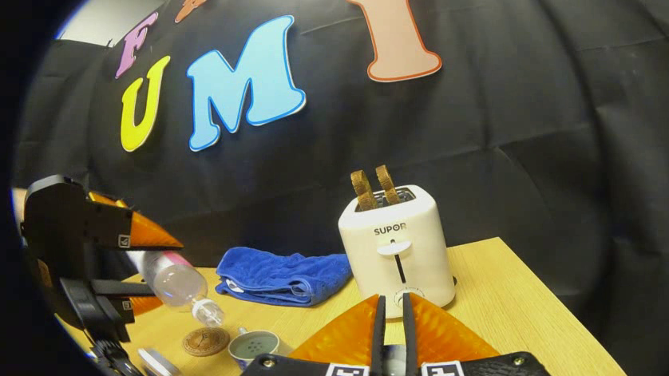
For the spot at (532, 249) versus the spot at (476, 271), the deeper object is the spot at (532, 249).
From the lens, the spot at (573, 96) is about 32 centimeters away.
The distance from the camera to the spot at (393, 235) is 26 centimeters.
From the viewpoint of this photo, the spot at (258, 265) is 55 centimeters away.
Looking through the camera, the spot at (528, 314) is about 19 centimeters away.
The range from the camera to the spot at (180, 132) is 60 centimeters.
